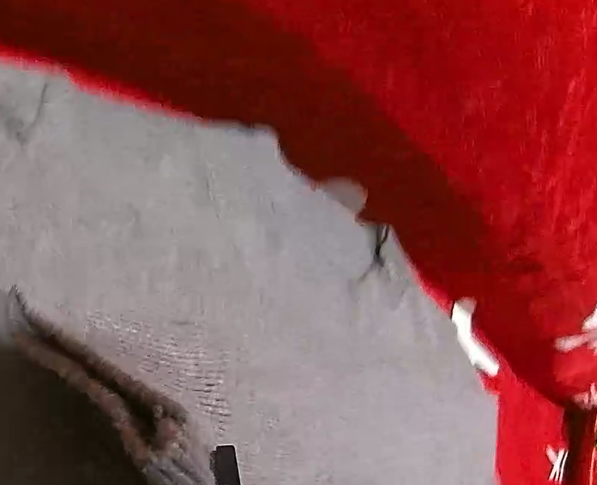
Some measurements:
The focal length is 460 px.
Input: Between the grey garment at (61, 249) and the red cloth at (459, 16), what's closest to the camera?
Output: The grey garment.
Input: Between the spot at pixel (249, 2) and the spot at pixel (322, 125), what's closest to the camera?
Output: The spot at pixel (249, 2).
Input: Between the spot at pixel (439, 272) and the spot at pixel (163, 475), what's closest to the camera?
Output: The spot at pixel (163, 475).
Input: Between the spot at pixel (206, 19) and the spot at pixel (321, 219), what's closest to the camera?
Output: The spot at pixel (206, 19).
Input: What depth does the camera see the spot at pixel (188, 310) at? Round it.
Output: 0.18 metres.
